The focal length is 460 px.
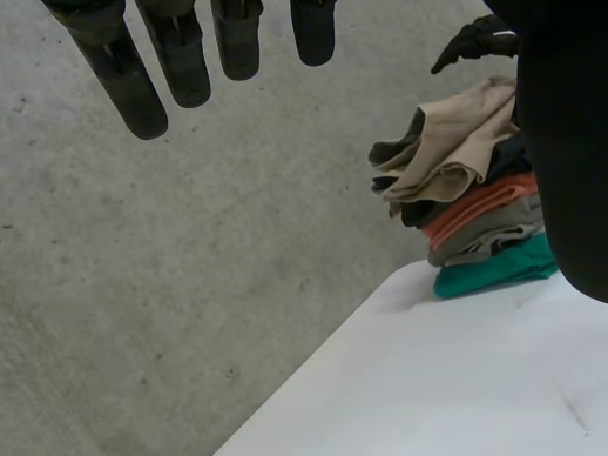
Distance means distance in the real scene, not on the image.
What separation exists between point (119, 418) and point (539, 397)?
0.530 metres

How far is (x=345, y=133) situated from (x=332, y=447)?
683mm

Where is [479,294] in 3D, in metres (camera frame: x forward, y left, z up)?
(0.639, -0.249, -0.094)

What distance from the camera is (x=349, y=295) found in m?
0.914

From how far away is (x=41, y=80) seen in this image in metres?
0.689

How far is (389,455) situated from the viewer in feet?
1.450

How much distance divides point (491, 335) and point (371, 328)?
0.266 meters

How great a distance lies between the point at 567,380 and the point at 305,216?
580 mm

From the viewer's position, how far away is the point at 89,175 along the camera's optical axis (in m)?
0.692

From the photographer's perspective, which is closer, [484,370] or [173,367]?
[484,370]

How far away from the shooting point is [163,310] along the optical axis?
27.65 inches

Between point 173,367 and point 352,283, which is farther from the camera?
point 352,283

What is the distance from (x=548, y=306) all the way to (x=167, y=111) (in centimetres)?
64.7

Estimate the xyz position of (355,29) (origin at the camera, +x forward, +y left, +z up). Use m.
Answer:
(1.118, -0.124, 0.477)

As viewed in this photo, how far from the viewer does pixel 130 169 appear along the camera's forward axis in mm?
729

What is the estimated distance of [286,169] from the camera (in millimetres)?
902

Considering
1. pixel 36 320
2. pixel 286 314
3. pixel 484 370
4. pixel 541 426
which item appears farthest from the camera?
pixel 286 314

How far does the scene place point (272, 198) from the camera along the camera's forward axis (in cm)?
86.5

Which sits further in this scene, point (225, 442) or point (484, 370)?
point (225, 442)

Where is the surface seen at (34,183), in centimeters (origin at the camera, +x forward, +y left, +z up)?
(64.9, 36.8, 6.0)

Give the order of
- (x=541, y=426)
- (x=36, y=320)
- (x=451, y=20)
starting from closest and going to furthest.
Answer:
(x=541, y=426)
(x=36, y=320)
(x=451, y=20)

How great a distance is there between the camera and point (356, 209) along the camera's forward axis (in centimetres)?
98.1

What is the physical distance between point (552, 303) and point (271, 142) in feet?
1.889
